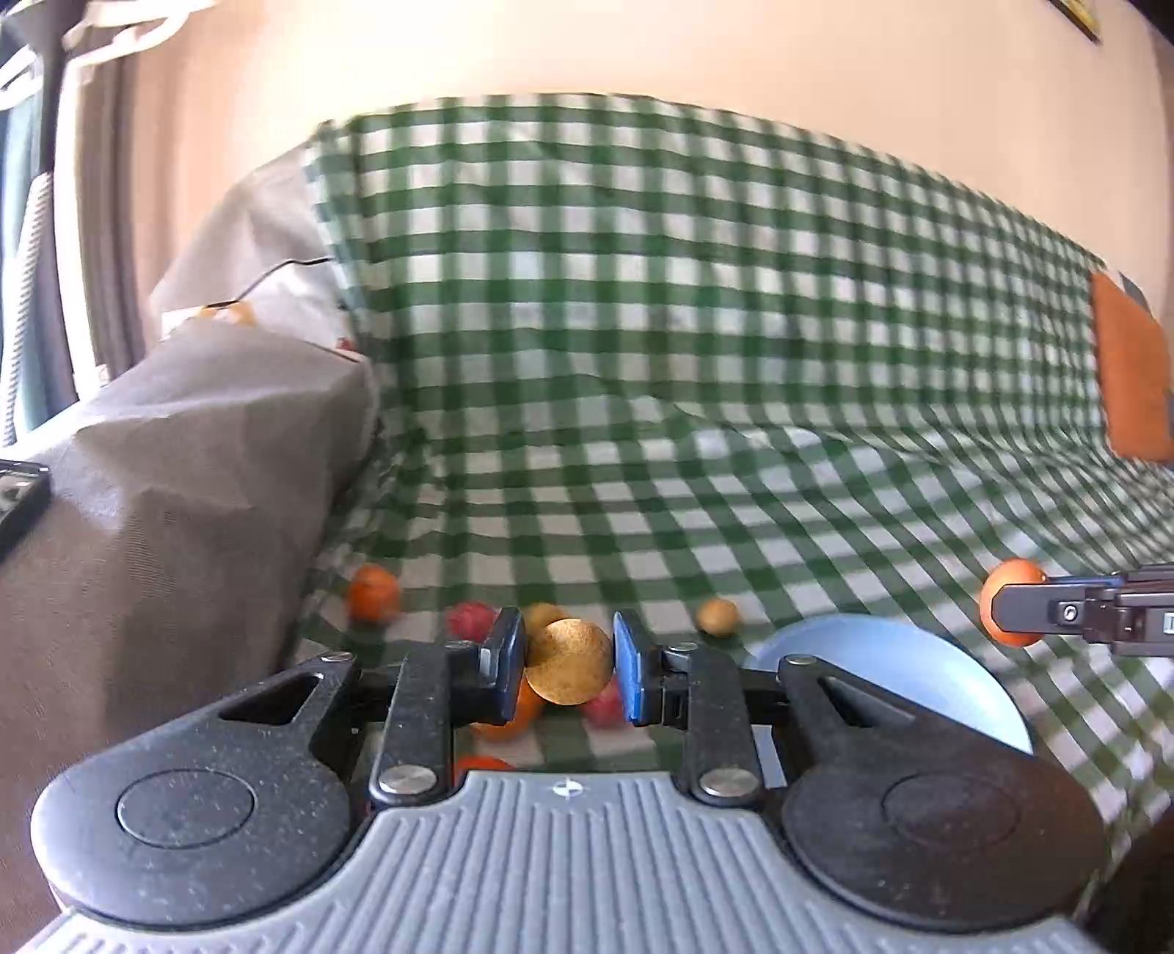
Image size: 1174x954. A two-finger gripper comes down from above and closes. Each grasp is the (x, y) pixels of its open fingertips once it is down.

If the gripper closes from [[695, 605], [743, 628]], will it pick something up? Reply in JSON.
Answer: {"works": true}

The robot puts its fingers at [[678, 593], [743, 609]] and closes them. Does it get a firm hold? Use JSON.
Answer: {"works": false, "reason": "slips"}

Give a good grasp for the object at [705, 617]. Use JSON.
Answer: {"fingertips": [[684, 610], [751, 626]]}

